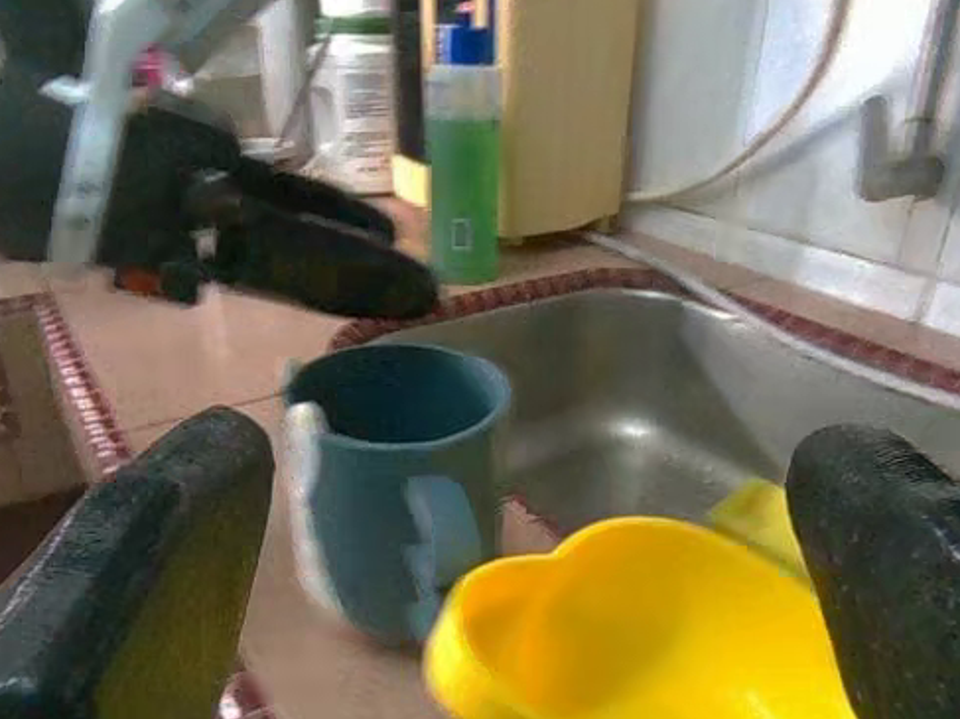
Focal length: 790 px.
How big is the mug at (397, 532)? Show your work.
True size ≈ 11.3 cm
Opposite edges: (397, 345), (397, 643)
Apparent size = 643 - 345 = 298 px
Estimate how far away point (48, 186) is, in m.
0.230
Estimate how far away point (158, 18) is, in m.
0.221
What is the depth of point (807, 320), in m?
0.616
